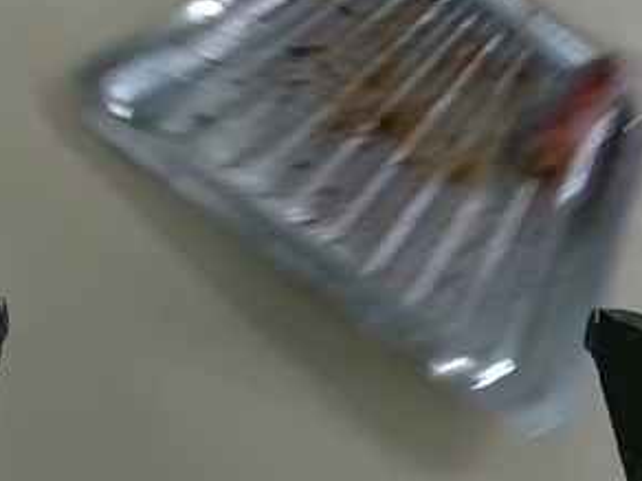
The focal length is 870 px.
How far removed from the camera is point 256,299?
196 millimetres

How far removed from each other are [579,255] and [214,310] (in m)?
0.13

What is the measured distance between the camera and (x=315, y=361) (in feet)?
0.64

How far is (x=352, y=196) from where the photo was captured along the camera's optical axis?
23.7 centimetres

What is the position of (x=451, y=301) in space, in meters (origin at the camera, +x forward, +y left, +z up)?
(0.229, -0.033, -0.016)

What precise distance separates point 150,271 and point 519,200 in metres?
0.13

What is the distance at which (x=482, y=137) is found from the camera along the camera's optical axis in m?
0.29

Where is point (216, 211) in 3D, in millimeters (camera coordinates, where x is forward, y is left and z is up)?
(206, 25, 7)

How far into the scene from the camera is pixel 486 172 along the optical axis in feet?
0.91

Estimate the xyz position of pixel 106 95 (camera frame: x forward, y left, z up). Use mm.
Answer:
(210, 53, 36)

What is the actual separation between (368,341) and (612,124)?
17.6 cm

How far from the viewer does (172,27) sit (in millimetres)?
240

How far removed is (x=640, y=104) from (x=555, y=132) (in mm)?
64

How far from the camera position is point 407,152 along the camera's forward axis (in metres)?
0.26

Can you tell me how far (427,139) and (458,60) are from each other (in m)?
0.05

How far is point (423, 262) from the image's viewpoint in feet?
0.77

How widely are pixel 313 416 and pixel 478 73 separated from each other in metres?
0.17

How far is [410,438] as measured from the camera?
0.19 metres
